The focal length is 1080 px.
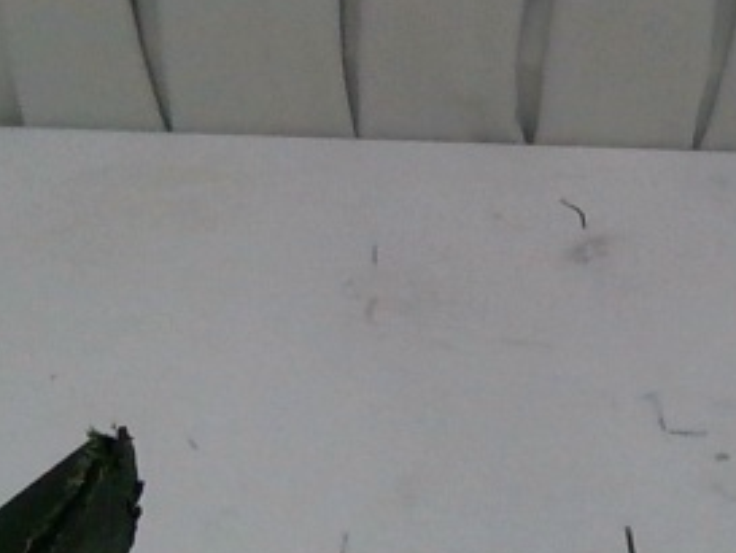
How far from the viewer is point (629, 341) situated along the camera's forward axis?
0.53m

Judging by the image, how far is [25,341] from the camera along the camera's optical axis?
1.783 feet

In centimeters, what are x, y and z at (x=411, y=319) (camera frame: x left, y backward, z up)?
(-2.3, -55.0, -2.2)

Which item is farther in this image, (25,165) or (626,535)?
(25,165)

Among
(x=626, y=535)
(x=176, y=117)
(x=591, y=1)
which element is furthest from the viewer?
(x=176, y=117)

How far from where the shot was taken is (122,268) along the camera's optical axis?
59.1cm

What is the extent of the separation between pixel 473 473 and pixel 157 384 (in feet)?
0.51

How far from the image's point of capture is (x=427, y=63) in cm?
66.2

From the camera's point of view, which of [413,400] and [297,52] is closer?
[413,400]

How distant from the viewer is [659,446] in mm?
469

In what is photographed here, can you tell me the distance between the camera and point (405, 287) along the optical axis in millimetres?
572

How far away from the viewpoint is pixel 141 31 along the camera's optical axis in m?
0.68

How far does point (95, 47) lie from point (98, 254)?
0.490ft

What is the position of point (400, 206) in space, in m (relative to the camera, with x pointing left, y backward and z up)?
(-0.020, -0.639, 0.042)

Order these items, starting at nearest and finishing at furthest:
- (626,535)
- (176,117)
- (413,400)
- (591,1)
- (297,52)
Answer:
(626,535), (413,400), (591,1), (297,52), (176,117)

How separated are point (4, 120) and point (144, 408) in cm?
31.7

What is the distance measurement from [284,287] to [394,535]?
180 mm

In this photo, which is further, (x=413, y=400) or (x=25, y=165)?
(x=25, y=165)

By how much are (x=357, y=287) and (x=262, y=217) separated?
0.09 meters

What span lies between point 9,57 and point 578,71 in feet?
1.16

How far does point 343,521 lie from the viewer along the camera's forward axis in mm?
438

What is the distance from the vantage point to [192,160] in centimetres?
69.0

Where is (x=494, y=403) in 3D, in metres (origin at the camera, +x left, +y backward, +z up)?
(-0.059, -0.496, -0.058)
